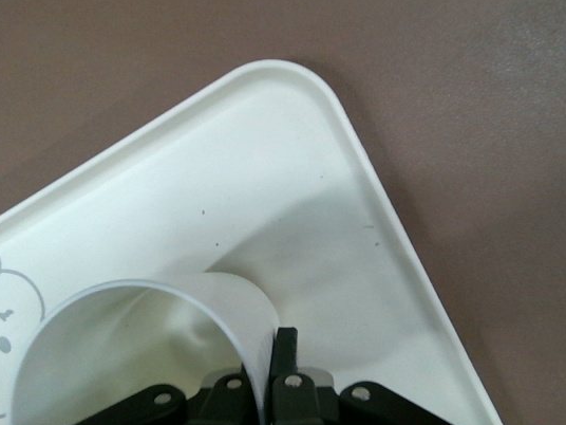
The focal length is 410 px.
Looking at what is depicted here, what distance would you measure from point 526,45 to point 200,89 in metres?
0.140

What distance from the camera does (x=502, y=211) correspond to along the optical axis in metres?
0.167

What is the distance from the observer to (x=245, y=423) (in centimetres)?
10.5

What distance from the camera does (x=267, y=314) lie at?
0.570 ft

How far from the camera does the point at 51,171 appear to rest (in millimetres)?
214

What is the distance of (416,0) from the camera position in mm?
164

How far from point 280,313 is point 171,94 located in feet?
0.377

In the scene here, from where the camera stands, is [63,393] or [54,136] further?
[54,136]

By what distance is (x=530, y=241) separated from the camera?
165mm

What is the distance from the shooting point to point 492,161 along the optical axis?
0.165m

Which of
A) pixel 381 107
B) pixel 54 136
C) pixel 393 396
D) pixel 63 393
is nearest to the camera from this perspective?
pixel 393 396

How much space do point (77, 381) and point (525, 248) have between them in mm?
185

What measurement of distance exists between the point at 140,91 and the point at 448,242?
0.158 m

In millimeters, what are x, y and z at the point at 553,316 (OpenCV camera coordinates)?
(114, 44, 167)

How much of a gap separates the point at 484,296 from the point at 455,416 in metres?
0.055

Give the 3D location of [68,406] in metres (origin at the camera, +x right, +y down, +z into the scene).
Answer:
(-0.078, 0.070, 0.153)

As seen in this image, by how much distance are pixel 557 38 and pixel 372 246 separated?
111 millimetres

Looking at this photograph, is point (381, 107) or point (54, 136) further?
point (54, 136)

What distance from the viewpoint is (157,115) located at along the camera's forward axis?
0.197 metres

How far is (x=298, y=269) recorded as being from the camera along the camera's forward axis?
187 millimetres

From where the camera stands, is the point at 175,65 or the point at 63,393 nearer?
the point at 63,393

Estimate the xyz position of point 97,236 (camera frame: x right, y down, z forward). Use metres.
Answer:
(-0.093, 0.012, 0.210)

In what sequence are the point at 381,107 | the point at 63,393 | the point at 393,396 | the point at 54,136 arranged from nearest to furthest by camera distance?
the point at 393,396 < the point at 63,393 < the point at 381,107 < the point at 54,136
